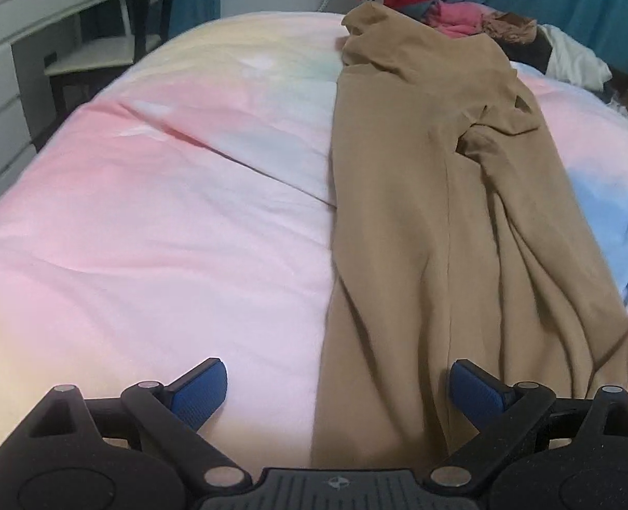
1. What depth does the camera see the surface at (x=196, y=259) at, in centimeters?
21.0
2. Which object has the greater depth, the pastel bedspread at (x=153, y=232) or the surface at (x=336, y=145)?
surface at (x=336, y=145)
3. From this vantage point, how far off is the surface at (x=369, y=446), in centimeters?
15.0
